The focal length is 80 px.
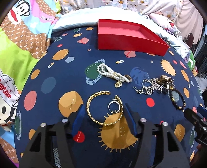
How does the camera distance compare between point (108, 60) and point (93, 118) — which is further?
point (108, 60)

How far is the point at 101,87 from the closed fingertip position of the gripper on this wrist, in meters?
0.032

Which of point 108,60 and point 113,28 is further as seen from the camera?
point 113,28

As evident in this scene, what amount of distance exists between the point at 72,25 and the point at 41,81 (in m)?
0.339

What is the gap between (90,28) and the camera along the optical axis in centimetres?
32.2

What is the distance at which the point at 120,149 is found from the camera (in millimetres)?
88

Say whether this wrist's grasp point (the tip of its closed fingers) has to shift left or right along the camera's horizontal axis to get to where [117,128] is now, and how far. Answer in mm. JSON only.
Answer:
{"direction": "right", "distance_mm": 21}

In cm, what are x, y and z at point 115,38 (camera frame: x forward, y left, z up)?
(17.9, -3.1, 11.6)

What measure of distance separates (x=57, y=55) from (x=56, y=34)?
0.943 feet

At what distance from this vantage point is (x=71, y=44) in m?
0.230

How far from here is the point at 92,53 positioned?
0.656 feet

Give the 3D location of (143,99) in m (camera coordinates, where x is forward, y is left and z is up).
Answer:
(0.134, -0.075, -0.029)

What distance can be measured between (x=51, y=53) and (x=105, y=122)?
0.840 ft

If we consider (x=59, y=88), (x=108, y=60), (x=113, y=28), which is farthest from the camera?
(x=113, y=28)

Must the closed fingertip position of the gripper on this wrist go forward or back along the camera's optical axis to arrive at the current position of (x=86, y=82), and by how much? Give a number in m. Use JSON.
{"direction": "forward", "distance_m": 0.019}

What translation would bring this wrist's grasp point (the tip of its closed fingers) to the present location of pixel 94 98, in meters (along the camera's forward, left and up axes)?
(0.002, 0.016, 0.010)

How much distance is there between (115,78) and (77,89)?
0.075 metres

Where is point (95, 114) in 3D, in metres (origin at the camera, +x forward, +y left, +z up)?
(0.118, 0.013, -0.048)

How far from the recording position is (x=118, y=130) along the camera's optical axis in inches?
4.12

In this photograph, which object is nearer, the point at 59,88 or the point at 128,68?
the point at 59,88

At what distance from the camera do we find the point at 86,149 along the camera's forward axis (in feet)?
0.282

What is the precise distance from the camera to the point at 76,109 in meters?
0.120

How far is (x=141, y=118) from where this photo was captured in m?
0.074

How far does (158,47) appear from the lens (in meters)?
0.189

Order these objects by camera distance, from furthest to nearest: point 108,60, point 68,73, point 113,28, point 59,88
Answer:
1. point 113,28
2. point 108,60
3. point 68,73
4. point 59,88

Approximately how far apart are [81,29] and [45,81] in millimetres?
327

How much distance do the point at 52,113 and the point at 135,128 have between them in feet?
0.430
